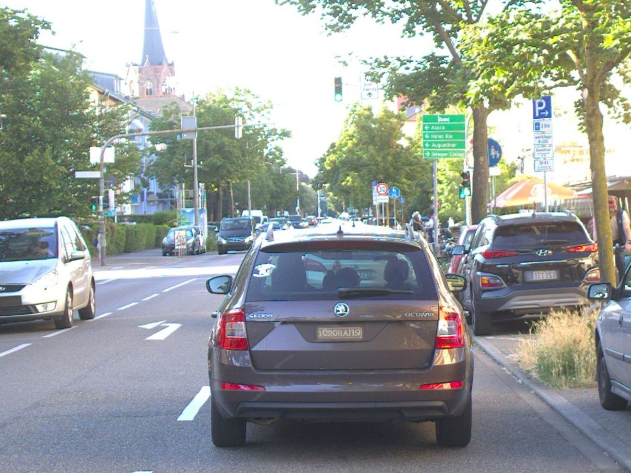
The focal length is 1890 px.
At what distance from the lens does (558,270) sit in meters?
24.1

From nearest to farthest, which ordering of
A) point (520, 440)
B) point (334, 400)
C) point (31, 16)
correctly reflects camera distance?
point (334, 400) < point (520, 440) < point (31, 16)

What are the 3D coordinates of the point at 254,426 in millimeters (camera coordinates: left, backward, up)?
(389, -12092, -1210)

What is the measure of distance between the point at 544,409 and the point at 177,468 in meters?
4.56

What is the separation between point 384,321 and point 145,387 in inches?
244

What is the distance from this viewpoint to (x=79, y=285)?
28.6 metres

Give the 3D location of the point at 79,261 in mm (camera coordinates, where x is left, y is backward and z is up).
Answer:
(3630, -29122, -375)

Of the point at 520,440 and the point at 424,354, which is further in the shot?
the point at 520,440

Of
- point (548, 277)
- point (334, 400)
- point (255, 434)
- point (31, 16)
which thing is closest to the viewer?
point (334, 400)

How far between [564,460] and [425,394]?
1.18 m

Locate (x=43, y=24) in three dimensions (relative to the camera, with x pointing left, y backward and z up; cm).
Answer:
(440, -3068, 342)

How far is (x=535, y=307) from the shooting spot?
79.8ft

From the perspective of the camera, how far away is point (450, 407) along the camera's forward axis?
1146 centimetres

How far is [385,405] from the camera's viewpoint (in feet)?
37.2

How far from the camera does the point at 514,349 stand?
21.8 meters

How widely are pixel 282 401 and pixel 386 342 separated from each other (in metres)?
0.72

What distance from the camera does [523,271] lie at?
2432 cm

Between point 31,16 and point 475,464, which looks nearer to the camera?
point 475,464

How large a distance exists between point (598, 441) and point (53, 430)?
396 centimetres

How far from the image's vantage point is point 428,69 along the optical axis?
119 feet

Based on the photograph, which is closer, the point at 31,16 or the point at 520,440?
the point at 520,440

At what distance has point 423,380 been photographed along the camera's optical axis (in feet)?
37.4

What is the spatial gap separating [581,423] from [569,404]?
44.2 inches
